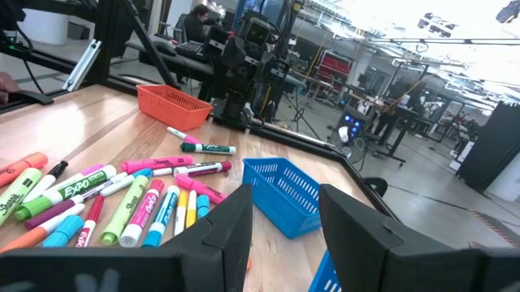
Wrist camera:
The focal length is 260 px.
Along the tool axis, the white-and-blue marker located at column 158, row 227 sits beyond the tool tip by 14.8 centimetres.
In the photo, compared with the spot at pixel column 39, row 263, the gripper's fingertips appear higher.
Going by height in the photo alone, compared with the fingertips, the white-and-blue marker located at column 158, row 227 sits lower.
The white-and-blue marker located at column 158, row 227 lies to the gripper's left.
